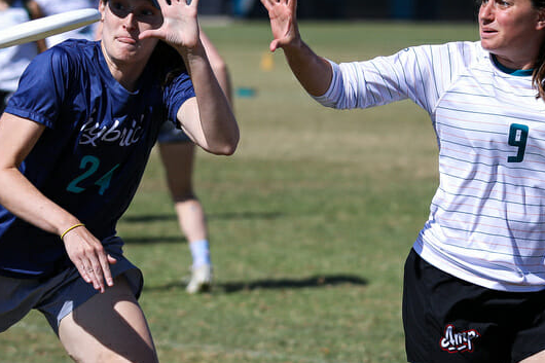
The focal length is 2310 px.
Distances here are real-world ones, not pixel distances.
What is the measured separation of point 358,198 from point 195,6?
639 inches

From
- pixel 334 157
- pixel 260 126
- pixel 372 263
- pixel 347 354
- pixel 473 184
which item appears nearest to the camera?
pixel 473 184

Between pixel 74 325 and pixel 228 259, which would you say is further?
pixel 228 259

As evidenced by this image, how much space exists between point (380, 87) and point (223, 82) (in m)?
6.49

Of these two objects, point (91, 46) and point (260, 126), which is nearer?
point (91, 46)

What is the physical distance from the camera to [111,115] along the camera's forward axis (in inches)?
320

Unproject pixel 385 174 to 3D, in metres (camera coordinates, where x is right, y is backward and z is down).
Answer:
(1.34, -27.51, -0.09)

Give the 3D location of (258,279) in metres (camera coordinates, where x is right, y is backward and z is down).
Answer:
(-0.10, -17.13, 0.72)

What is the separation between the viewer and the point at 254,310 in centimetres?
1537

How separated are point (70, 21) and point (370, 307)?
764 cm

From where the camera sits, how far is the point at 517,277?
7906 millimetres

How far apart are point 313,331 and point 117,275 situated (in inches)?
238

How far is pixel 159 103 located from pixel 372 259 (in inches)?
401

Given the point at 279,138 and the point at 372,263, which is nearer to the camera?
the point at 372,263

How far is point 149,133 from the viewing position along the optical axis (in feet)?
27.6

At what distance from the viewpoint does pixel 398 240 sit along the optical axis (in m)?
20.0

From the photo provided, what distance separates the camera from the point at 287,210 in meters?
22.7

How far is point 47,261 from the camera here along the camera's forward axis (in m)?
8.35

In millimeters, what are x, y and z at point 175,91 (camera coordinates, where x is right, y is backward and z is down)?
(-357, -8478, -332)

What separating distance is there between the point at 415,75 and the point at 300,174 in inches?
753

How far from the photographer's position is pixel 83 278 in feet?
24.6

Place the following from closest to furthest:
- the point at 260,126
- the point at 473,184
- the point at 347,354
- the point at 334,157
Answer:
the point at 473,184 < the point at 347,354 < the point at 334,157 < the point at 260,126

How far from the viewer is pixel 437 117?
825 centimetres
